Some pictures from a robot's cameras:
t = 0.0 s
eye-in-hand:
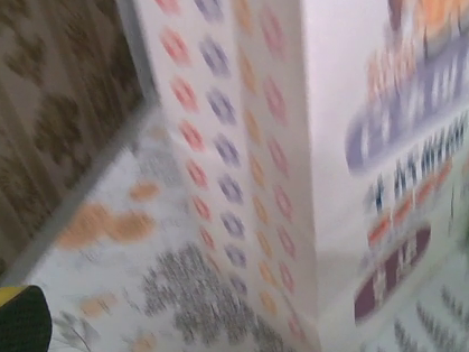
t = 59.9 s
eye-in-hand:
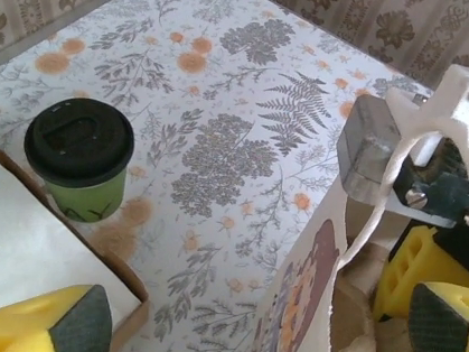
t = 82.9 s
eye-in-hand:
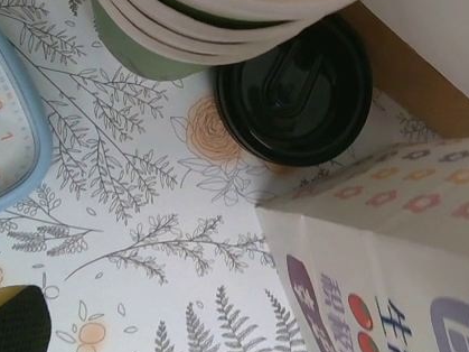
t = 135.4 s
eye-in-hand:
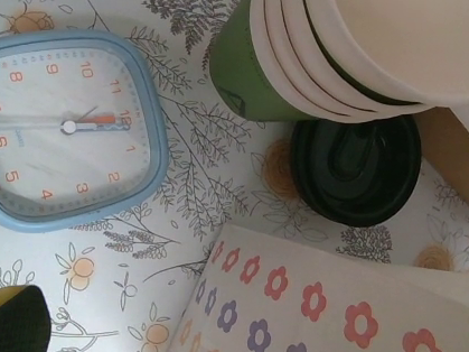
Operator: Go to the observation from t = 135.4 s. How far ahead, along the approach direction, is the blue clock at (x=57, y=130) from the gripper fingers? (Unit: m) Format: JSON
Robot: {"value_m": 0.120}
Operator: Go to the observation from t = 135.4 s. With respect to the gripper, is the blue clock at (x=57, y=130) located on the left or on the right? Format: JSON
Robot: {"value": "left"}
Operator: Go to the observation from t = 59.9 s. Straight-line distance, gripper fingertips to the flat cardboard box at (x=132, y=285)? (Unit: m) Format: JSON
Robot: {"value_m": 0.302}
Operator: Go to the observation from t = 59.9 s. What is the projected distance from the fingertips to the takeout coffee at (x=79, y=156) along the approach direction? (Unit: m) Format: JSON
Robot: {"value_m": 0.239}
